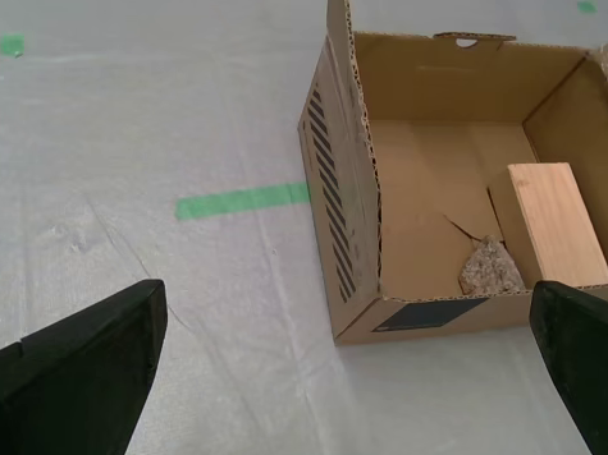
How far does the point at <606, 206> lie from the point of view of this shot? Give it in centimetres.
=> 40.4 centimetres
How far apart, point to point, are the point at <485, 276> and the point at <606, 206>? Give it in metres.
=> 0.118 metres
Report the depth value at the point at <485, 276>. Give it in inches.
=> 15.3 inches
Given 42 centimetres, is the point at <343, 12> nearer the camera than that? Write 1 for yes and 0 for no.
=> 1
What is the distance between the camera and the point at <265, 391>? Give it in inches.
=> 13.5 inches
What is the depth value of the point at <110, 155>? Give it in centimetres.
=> 39.8 centimetres
